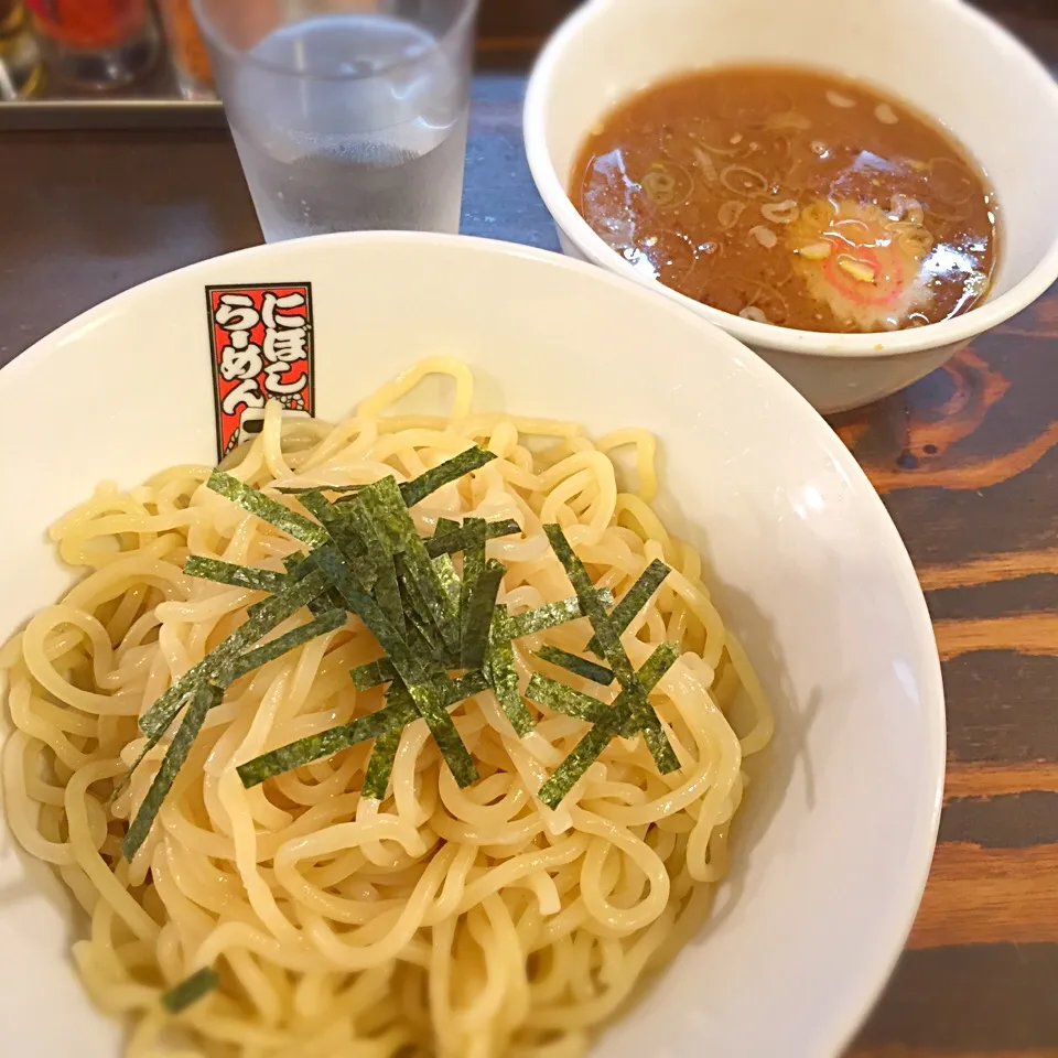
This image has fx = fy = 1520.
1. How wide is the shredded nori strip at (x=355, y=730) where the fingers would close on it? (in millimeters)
In reality, the shredded nori strip at (x=355, y=730) is 5 millimeters wide.
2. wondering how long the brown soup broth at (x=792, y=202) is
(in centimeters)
Measured along its longest side, the brown soup broth at (x=792, y=202) is about 12 centimeters.
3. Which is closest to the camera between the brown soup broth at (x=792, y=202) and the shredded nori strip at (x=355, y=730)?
Checking the brown soup broth at (x=792, y=202) against the shredded nori strip at (x=355, y=730), the one with less depth is the shredded nori strip.
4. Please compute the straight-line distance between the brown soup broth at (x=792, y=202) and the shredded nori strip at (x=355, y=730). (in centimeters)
Measured point to point, the brown soup broth at (x=792, y=202) and the shredded nori strip at (x=355, y=730) are 20 centimeters apart.
